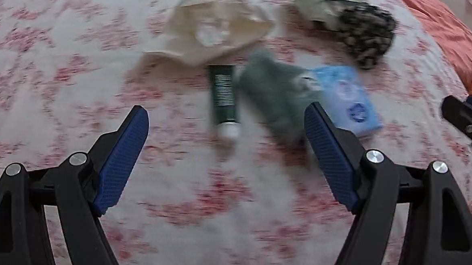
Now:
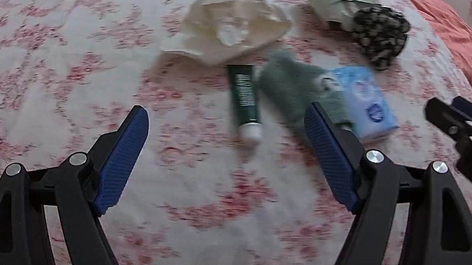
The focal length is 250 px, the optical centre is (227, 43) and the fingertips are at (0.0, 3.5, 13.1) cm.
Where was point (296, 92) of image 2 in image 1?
[276, 92]
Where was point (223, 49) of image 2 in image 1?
[203, 49]
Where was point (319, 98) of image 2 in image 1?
[299, 97]
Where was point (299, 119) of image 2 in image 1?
[278, 119]
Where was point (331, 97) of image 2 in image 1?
[311, 97]
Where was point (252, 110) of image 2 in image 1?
[231, 109]
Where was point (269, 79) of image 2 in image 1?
[250, 79]
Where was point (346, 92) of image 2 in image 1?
[328, 92]
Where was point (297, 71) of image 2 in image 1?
[276, 71]
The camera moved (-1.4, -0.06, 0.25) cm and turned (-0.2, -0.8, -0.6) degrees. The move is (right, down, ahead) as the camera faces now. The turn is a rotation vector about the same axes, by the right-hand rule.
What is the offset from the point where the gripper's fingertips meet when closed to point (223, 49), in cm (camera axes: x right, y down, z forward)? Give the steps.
In image 1: (203, 49)
Lens distortion: small
Without the rotation = (203, 49) rotated by (0.2, 0.8, 0.6) degrees = (206, 48)
Shift in x = 206 - 223 = -17 px
Pixels from centre = 206 - 227 = -21 px
Depth = (focal length × move right - pixels from centre × move ahead) / shift = (250 × (-1.4) - (-21) × 0.25) / (-17) = (-350 - (-5.25)) / (-17) = -344.75 / (-17) = 20.3 cm
Right of the camera = (x - centre x) × depth / focal length = (223 - 227) × 20.3 / 250 = -0.3 cm
Down from the camera = (y - centre y) × depth / focal length = (49 - 43) × 20.3 / 250 = 0.5 cm
Offset = (right, down, depth) - fingertips = (-0.3, 0.5, 20.3) - (0.0, 3.5, 13.1) = (-0.3, -3.0, 7.2) cm
Between the fingers? no
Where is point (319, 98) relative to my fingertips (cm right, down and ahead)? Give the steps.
In image 1: (299, 97)
Lens distortion: too large to triangulate
Depth ≈ 18.0 cm
Right of the camera ≈ 7.1 cm
Down from the camera ≈ 4.2 cm
Offset = (right, down, depth) - fingertips = (7.1, 4.2, 18.0) - (0.0, 3.5, 13.1) = (7.1, 0.7, 4.9) cm
Between the fingers? no
